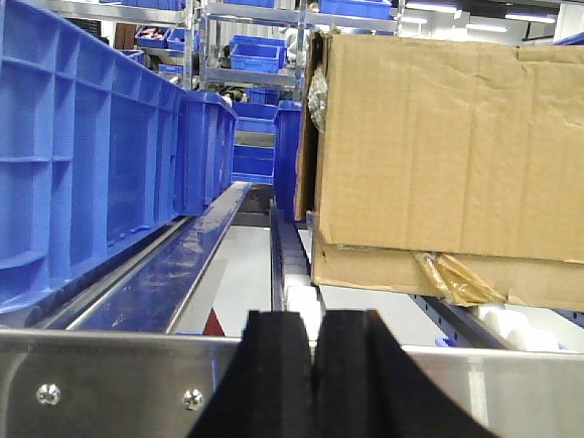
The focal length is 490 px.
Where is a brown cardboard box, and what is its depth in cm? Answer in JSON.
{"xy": [473, 156], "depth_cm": 36.3}
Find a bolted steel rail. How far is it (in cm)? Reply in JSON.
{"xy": [91, 388], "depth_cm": 20.6}
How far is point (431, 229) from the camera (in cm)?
36.8
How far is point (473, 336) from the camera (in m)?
0.36
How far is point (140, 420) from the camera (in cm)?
19.4
